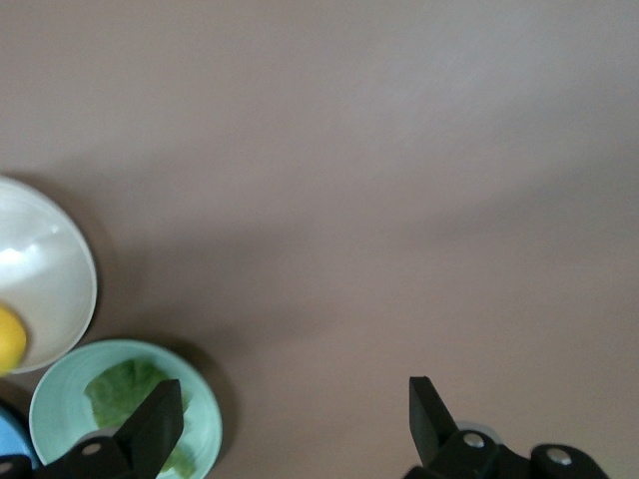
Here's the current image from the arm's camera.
[request] How far to the left or right of where the gripper is pointing is the lettuce near x=124, y=390? (Unit: centimeters) Digits only. Count right as positive.
[reply] -19.1
[request] Does the mint green plate near x=60, y=399 lie on the left-hand or right-hand side of the gripper?
[reply] left
[request] How far forward, along the gripper's axis, is the mint green plate near x=60, y=399 from the tips of the jaws? (Unit: centimeters) Digits only.
[reply] 23.1
[request] How far is it, along the gripper's heading, from the fingertips to the lettuce near x=124, y=390? (Unit: centimeters) Digits only.
[reply] 22.1
